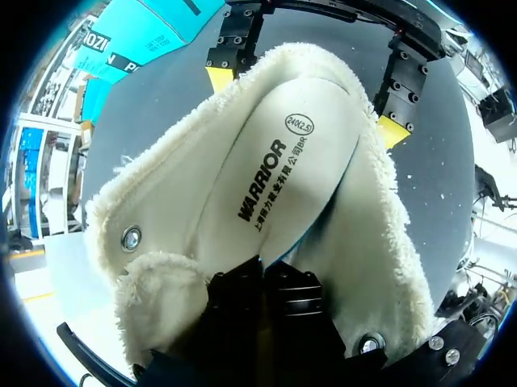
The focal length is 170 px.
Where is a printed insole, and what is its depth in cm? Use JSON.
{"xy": [280, 173], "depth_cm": 8.3}
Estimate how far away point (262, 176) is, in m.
0.08
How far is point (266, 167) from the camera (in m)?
0.08
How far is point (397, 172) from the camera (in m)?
0.10
